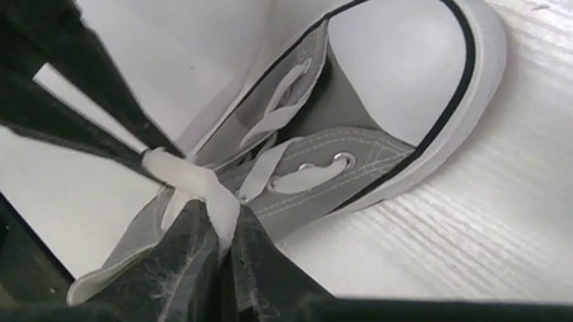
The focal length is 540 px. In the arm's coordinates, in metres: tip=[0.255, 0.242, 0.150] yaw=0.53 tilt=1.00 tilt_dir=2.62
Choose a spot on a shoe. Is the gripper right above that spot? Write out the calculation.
Shoe: pixel (360, 110)
Where the gripper would land: (373, 178)
Offset right in the image ~ -0.003 m
Offset up in the image ~ 0.029 m
Image right, in the arm's axes = (cos(yaw), sin(yaw)) = (cos(0.53), sin(0.53)) = (0.863, 0.506)
Image up, in the arm's axes = (-sin(yaw), cos(yaw)) = (-0.506, 0.863)
Move = offset right * image right + offset up * image up = -0.003 * (0.863, 0.506) + 0.029 * (-0.506, 0.863) = (-0.017, 0.024) m
Target = tip + move = (0.255, 0.242) + (-0.017, 0.024) = (0.238, 0.266) m
Length of the move = sqrt((-0.017)**2 + 0.024**2) = 0.029 m
Lined up (within 0.02 m)? 0.029 >= 0.02, so no
